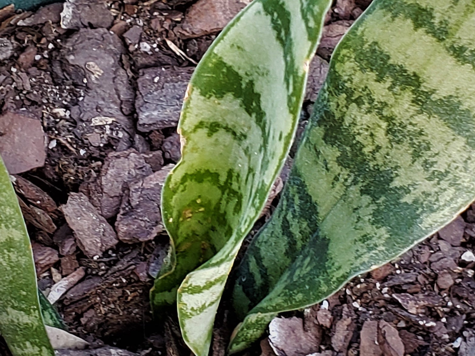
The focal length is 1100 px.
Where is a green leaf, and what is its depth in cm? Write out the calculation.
Location: (49, 313)
Edge pixels: (38, 289), (63, 330)
Span in pixels = √((63 − 38)² + (330 − 289)²) = 48 px
True span ≈ 1.5 cm
Depth = focal length × true span / span in pixels = 1100 × 1.5 / 48 = 34.4 cm
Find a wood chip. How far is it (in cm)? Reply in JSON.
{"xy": [212, 14], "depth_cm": 44.4}
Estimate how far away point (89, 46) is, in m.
0.429
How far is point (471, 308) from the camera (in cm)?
38.7
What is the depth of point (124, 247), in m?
0.392
